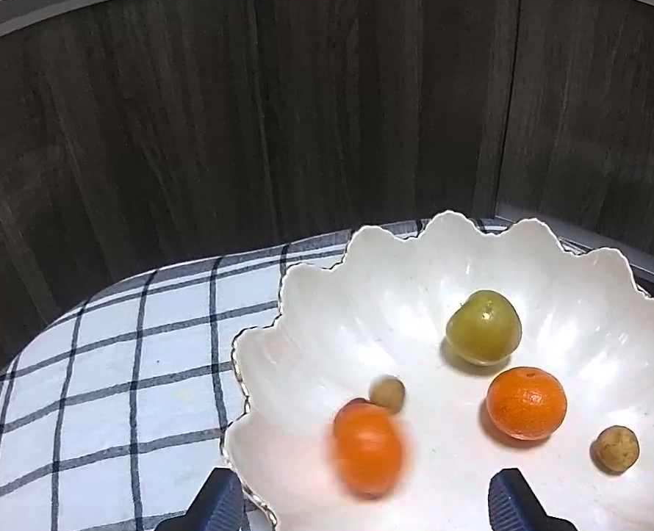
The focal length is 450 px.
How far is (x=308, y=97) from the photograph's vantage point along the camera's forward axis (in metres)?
0.649

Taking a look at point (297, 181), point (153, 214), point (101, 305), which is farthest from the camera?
point (297, 181)

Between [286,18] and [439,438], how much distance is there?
0.598 m

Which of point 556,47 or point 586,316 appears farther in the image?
point 556,47

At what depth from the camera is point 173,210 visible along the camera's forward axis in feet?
2.024

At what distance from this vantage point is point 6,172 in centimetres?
38.4

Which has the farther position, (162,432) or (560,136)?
(560,136)

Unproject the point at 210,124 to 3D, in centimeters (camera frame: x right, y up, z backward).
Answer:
(-17.0, 21.1, -62.7)

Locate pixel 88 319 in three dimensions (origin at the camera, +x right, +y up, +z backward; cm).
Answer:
(-20.8, -3.8, -35.3)

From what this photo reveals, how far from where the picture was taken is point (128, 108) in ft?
1.639

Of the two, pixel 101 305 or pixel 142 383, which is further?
pixel 101 305

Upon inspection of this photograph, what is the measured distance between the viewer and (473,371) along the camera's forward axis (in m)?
0.277

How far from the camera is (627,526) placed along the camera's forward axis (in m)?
0.168

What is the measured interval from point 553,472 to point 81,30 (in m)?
0.591

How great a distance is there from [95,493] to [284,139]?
0.604 m

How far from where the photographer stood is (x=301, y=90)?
0.650 metres

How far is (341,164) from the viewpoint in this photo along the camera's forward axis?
68.6 centimetres

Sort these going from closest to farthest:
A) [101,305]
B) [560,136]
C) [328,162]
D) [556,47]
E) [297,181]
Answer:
[101,305] < [556,47] < [560,136] < [328,162] < [297,181]

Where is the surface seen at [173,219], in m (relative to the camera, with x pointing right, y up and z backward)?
(-0.219, 0.072, -0.620)

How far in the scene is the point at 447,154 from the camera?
0.580m

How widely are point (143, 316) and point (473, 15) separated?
1.559 feet

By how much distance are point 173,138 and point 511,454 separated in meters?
0.552

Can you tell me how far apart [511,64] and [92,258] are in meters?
0.550
